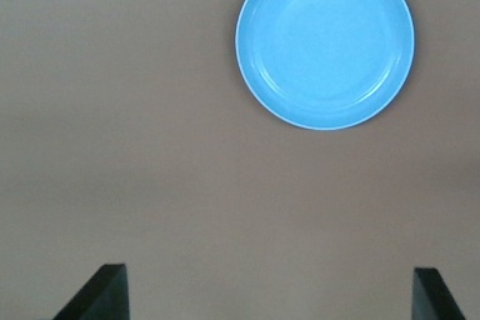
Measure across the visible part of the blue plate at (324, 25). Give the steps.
True span ≈ 20.0 cm
Opposite edges: (236, 41), (413, 41)
Apparent span = 413 - 236 = 177 px
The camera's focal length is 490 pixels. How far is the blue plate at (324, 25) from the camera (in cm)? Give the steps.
Depth = focal length × true span / apparent span = 490 × 20.0 / 177 = 55.4 cm
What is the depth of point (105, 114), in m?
0.599
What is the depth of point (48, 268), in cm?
65.6
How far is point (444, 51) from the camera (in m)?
0.561
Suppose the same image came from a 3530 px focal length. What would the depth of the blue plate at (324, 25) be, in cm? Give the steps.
Depth = focal length × true span / apparent span = 3530 × 20.0 / 177 = 398.9 cm
